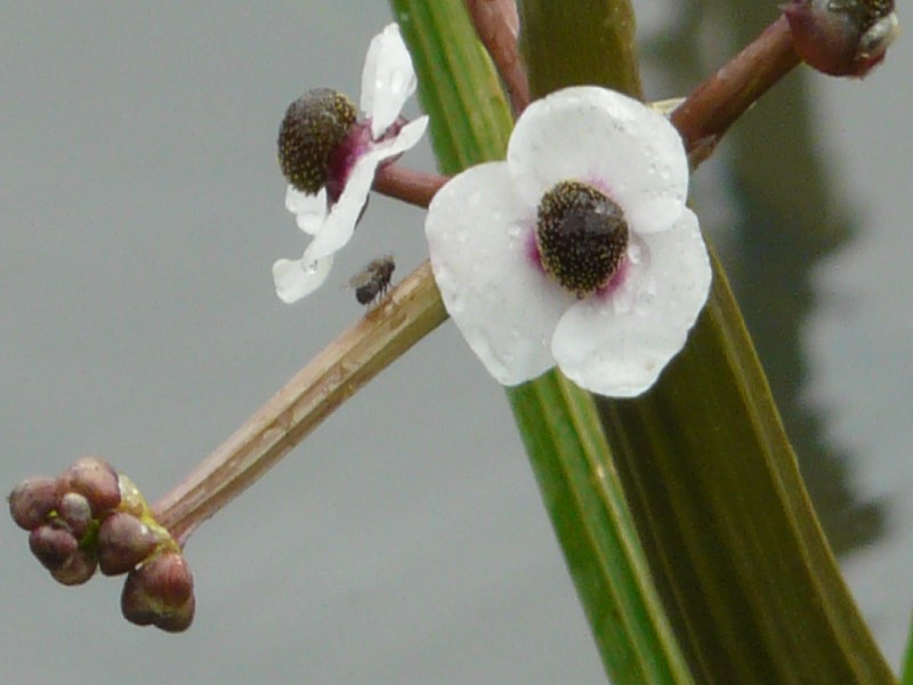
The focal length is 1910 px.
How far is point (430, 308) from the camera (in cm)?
15.0
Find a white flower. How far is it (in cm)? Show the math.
Location: (596, 203)
Edge pixels: (552, 365), (598, 89)
Apparent span = √((598 − 552)² + (365 − 89)²) = 280 px
True span ≈ 2.0 cm
Distance from the camera = focal length × true span / apparent span = 1910 × 2.0 / 280 = 13.6 cm
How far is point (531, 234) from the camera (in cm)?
14.1
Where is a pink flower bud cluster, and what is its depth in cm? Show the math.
Location: (106, 539)
Edge pixels: (26, 480), (193, 612)
Apparent span = √((193 − 26)² + (612 − 480)²) = 213 px
True span ≈ 1.6 cm
Distance from the camera = focal length × true span / apparent span = 1910 × 1.6 / 213 = 14.3 cm
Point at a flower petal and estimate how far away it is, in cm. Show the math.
Location: (493, 272)
Edge pixels: (463, 171), (527, 379)
Apparent span = √((527 − 463)² + (379 − 171)²) = 218 px
True span ≈ 1.6 cm
Distance from the camera = focal length × true span / apparent span = 1910 × 1.6 / 218 = 14.0 cm
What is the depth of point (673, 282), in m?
0.137
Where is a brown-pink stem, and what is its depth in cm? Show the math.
Location: (304, 403)
Edge pixels: (164, 526), (436, 287)
Apparent span = √((436 − 164)² + (526 − 287)²) = 362 px
True span ≈ 2.9 cm
Distance from the camera = focal length × true span / apparent span = 1910 × 2.9 / 362 = 15.3 cm
